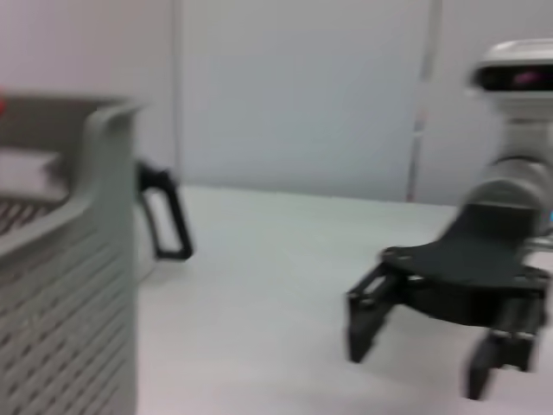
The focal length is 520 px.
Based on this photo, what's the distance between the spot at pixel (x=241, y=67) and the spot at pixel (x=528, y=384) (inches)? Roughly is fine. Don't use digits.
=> Twenty-four inches.
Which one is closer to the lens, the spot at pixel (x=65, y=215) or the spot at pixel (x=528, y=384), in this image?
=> The spot at pixel (x=65, y=215).
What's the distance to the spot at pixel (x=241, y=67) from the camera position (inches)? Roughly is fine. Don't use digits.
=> Thirty-three inches.
